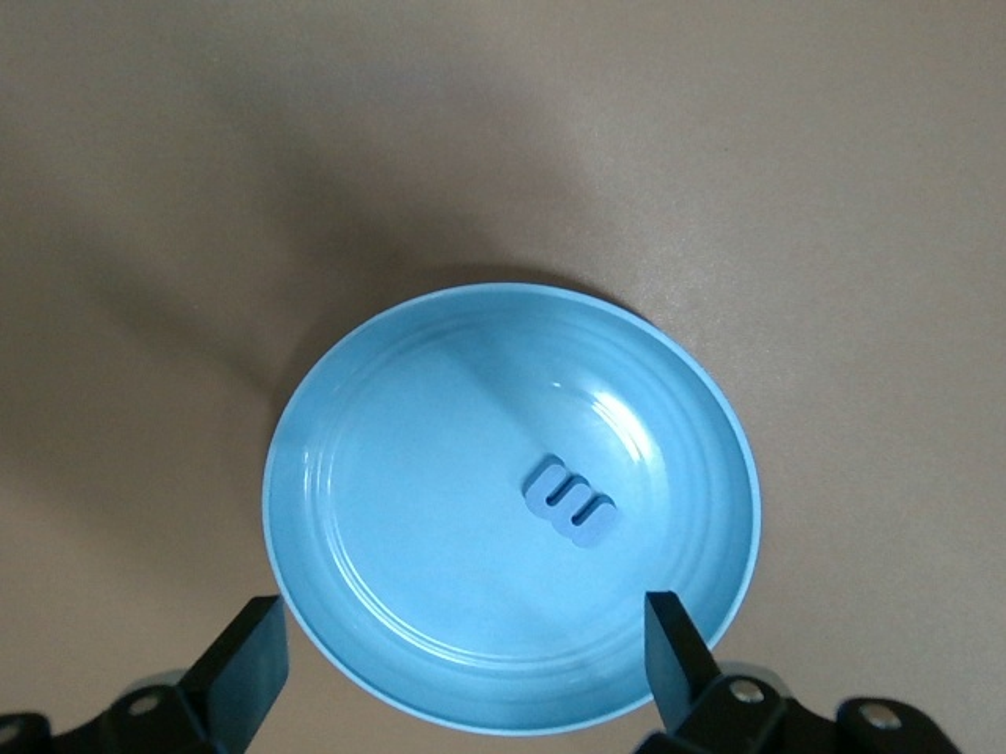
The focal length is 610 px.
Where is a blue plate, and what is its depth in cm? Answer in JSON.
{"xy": [505, 459], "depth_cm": 25.2}
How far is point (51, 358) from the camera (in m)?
0.257
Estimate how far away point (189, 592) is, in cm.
28.5
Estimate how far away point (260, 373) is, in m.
0.254
